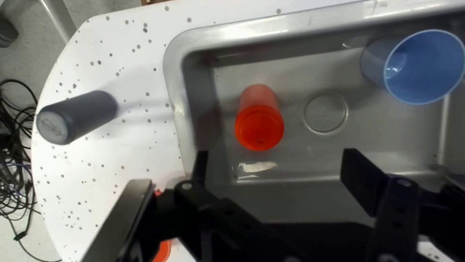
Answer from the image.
I'm about to grab the dark gray cylinder. How wide is it? I need it in inches.
Answer:
1.1 in.
what depth is the dark gray cylinder at
I need it in inches.
Answer:
7.0 in.
How much length does the dark gray cylinder have? I need it in inches.
Answer:
2.3 in.
Report the point-to-point distance between the pale-blue cup at (417, 67) and the dark gray cylinder at (78, 116). I need it in inches.
Answer:
9.5 in.
